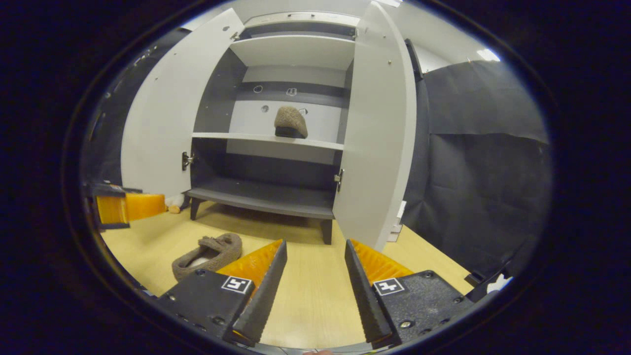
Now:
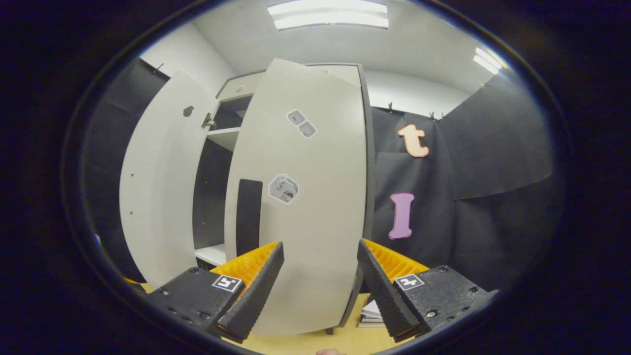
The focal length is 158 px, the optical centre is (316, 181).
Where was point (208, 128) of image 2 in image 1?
[233, 40]
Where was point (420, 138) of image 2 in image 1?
hidden
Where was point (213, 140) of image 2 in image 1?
[233, 50]
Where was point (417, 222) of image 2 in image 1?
hidden
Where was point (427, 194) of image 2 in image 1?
hidden
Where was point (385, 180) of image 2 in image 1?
hidden
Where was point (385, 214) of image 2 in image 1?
hidden
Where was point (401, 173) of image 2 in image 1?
hidden
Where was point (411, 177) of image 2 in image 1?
hidden
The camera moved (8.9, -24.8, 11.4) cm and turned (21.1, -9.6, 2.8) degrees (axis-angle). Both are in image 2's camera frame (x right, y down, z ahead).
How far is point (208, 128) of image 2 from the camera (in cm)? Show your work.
In image 1: (233, 40)
Lens distortion: too large to triangulate
Estimated depth ≈ 41.7 cm
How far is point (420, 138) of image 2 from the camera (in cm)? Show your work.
In image 1: hidden, so can't triangulate
Estimated depth ≈ 86.5 cm
